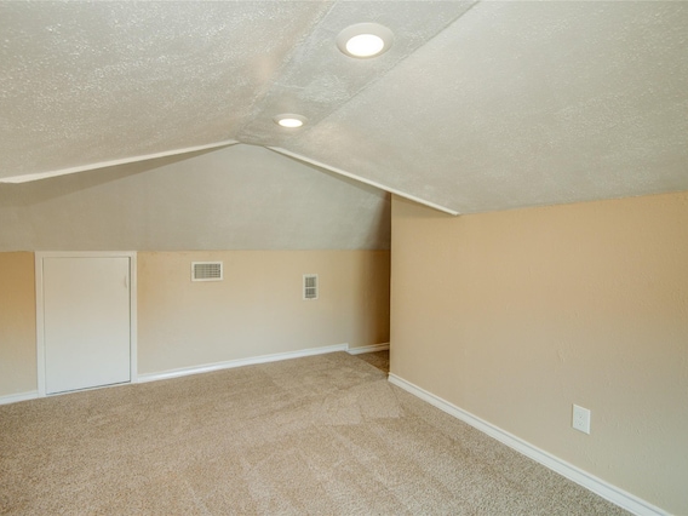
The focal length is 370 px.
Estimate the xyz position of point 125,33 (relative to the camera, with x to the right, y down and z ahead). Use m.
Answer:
(-0.48, -0.50, 0.80)

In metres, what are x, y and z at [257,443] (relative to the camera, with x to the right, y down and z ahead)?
(-0.60, 1.27, 2.50)

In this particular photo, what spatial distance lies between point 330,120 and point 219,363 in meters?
3.19

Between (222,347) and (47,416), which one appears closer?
(47,416)

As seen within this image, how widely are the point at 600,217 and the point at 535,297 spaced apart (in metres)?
0.60

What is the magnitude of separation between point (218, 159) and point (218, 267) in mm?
1446

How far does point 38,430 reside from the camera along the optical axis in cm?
263

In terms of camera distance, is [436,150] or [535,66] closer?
[535,66]

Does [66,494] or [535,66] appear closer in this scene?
[535,66]

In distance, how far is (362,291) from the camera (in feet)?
16.6

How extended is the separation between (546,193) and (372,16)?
5.10ft

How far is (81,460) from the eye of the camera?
2267mm

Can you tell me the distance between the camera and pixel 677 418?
5.74 ft

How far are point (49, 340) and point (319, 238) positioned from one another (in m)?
2.81

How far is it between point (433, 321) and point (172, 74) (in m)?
2.68

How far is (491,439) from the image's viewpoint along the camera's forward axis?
2.59 m

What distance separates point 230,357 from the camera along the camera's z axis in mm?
4118

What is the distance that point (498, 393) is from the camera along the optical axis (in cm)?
261

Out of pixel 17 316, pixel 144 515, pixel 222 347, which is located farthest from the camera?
pixel 222 347

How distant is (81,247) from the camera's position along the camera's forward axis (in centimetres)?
329

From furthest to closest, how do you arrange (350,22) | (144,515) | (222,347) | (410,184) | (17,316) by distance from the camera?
(222,347), (17,316), (410,184), (144,515), (350,22)

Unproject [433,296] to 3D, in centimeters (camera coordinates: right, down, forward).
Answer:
(76, 33, 318)

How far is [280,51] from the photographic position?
115 centimetres
